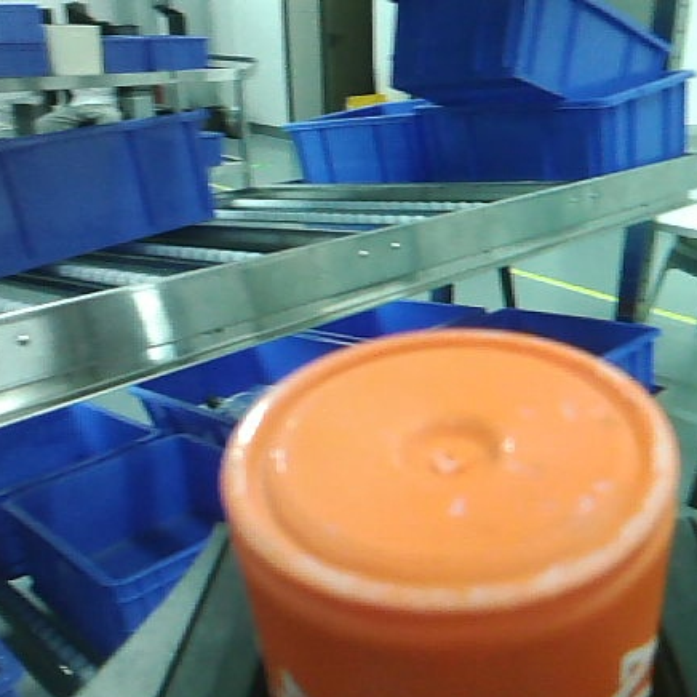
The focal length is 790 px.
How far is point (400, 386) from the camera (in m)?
0.089
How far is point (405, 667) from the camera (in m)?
0.070
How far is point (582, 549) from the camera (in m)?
0.071
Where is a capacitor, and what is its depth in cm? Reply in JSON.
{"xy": [451, 512], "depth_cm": 7.4}
